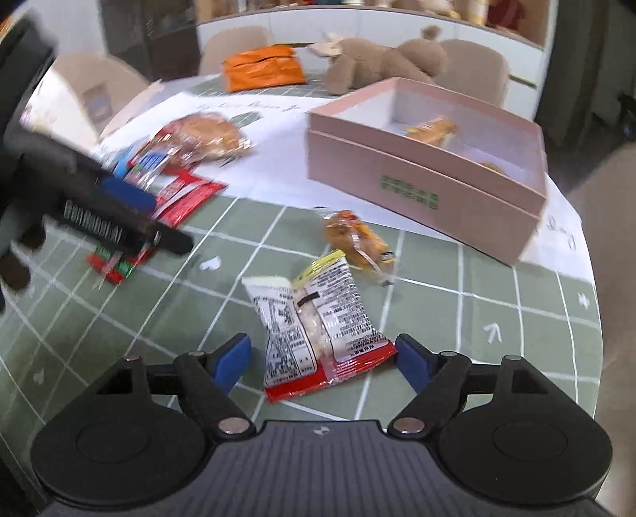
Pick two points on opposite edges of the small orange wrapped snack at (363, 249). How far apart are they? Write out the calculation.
True size ≈ 6.1 cm
Endpoints: (326, 215), (390, 275)
Apparent size = √((390 - 326)² + (275 - 215)²) = 88 px
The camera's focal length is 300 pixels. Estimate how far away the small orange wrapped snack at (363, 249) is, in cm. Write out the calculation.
Distance = focal length · true size / apparent size = 300 · 6.1 / 88 = 20.8 cm
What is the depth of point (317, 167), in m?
0.257
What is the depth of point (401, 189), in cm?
21.8
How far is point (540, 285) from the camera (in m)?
0.186
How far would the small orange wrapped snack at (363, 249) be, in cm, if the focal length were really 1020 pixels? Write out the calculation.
Distance = focal length · true size / apparent size = 1020 · 6.1 / 88 = 70.7 cm
